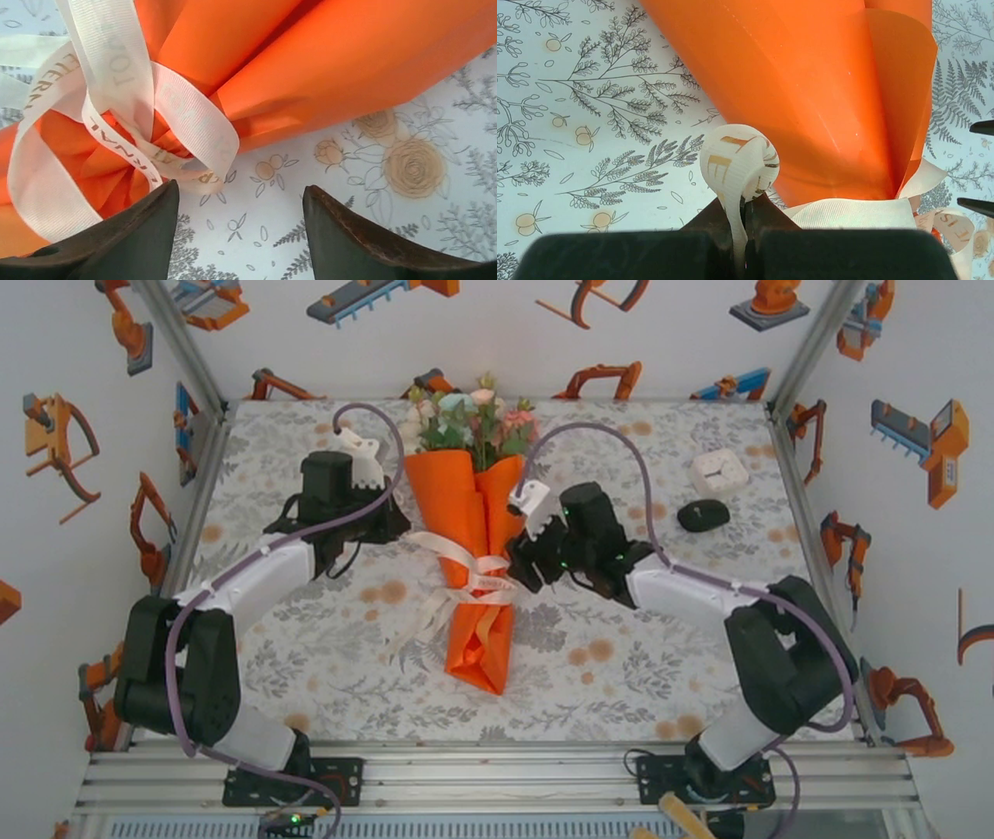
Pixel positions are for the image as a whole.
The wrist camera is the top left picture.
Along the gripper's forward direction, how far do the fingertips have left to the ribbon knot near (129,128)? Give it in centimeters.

It's 2.7 cm.

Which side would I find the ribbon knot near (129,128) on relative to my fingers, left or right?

Left!

